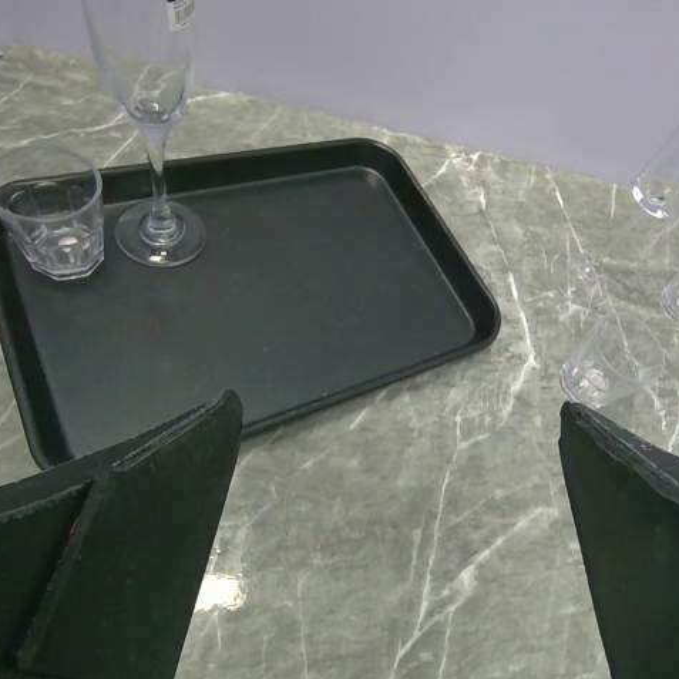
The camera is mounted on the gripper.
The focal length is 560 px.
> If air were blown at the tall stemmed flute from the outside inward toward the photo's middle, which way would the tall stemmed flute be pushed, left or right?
right
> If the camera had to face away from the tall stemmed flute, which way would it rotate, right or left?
right
